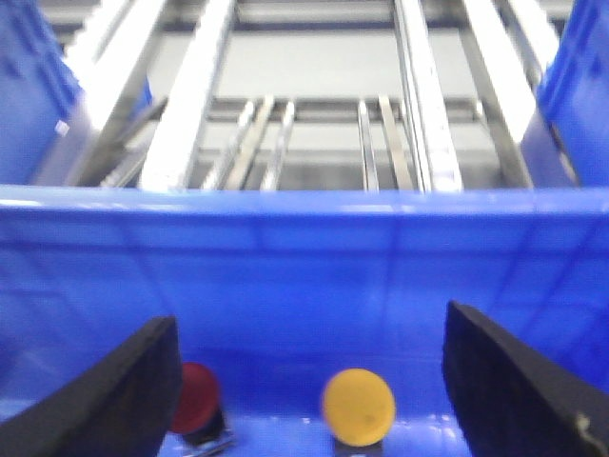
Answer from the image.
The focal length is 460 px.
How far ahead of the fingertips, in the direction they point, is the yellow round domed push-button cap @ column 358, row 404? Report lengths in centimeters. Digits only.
9.4
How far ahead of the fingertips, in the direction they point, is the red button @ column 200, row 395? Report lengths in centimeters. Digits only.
10.4
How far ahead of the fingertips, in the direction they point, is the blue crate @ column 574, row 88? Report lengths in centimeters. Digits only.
33.7
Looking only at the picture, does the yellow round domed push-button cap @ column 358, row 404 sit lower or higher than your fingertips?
lower
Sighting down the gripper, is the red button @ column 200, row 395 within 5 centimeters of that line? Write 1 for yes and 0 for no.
0
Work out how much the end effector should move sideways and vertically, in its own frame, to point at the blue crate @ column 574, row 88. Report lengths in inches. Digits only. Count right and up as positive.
(9.6, 1.3)
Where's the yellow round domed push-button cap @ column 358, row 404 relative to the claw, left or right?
right
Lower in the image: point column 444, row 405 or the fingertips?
point column 444, row 405
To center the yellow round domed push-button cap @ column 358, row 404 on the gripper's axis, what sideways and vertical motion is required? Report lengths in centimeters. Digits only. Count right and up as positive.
(2.7, -10.4)
